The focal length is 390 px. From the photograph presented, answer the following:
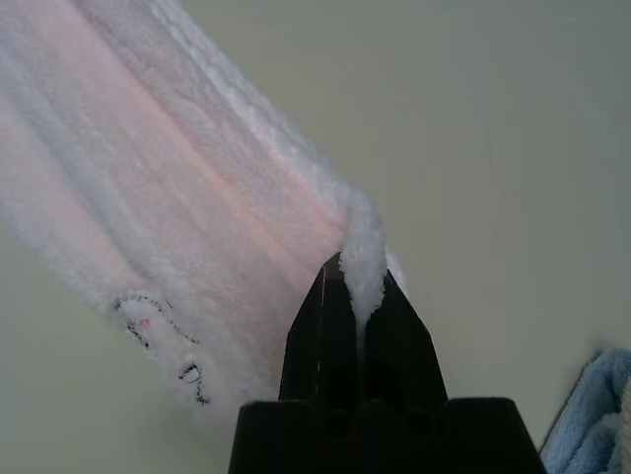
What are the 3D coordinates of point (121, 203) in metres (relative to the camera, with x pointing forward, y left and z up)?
(0.134, 0.065, 0.012)

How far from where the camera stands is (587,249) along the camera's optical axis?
0.235m

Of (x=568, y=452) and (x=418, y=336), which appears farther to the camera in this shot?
(x=568, y=452)

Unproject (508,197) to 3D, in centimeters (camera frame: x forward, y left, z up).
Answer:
(22.7, -11.6, 2.3)

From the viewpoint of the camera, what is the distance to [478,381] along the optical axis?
178 millimetres

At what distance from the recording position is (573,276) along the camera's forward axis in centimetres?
22.3

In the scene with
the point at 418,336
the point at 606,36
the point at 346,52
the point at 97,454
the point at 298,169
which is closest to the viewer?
the point at 418,336

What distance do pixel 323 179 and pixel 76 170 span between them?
0.090 m

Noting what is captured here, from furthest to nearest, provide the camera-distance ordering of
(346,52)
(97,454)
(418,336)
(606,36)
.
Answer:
(606,36) > (346,52) > (97,454) > (418,336)

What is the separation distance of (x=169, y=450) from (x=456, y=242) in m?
0.159

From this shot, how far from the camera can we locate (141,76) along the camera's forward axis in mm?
162

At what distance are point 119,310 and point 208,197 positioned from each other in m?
0.050

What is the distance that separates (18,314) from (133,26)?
0.406 feet

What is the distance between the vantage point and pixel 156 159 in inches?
5.65

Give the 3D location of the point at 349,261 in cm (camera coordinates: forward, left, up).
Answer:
(11.6, -1.2, -0.7)

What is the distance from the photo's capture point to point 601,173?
268mm

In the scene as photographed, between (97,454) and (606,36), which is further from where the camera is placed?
(606,36)

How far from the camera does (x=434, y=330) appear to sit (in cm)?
17.9

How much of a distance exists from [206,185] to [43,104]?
0.225 ft

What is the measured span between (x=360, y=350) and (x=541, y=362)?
0.152 meters

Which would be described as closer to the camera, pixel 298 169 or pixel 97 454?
pixel 97 454

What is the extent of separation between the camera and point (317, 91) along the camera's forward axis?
8.07 inches

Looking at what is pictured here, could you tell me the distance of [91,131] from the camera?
14.3 cm
